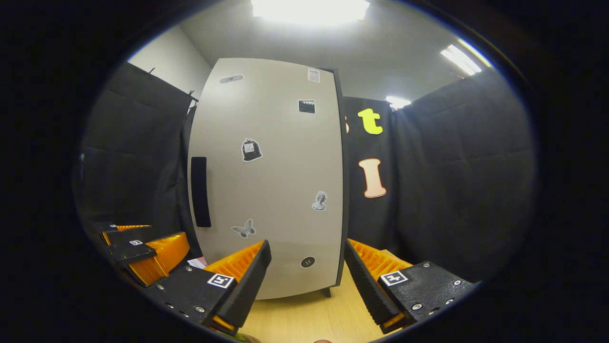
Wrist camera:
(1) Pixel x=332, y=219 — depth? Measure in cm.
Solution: Approx. 36.7 centimetres
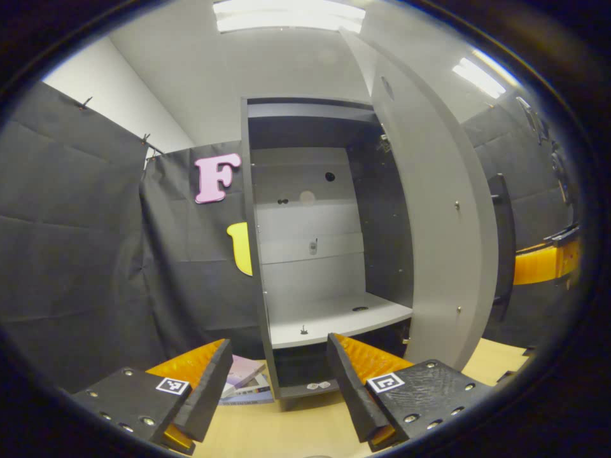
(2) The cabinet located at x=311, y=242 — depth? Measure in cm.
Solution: Approx. 72.7 centimetres
